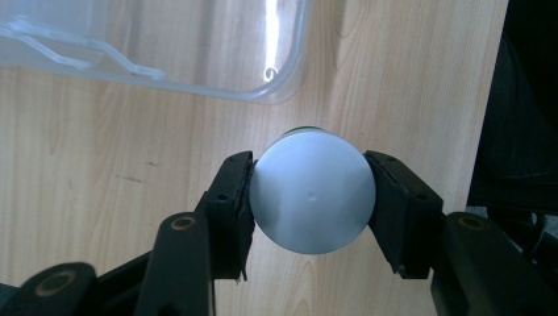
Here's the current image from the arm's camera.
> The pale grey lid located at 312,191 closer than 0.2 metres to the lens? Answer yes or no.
yes
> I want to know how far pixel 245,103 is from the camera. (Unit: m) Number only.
0.268
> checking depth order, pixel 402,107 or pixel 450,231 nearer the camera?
pixel 450,231
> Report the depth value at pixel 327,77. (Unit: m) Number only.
0.255
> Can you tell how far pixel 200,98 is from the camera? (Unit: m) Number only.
0.274
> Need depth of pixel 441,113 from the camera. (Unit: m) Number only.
0.244
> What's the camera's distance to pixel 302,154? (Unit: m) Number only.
0.088
